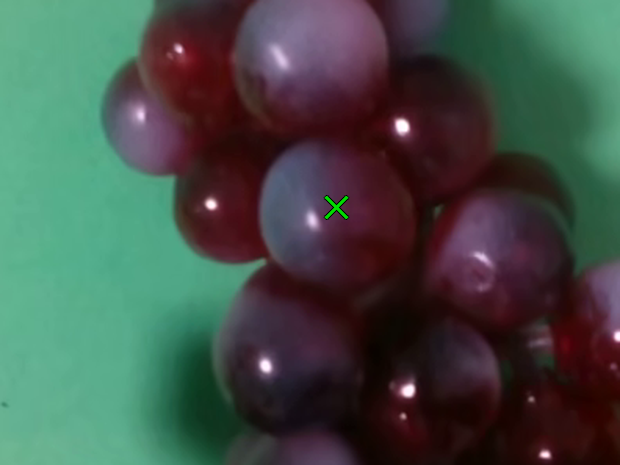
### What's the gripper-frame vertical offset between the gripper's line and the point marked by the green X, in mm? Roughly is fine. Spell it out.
thirty-three millimetres up

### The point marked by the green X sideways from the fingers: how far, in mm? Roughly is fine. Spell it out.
eight millimetres to the right

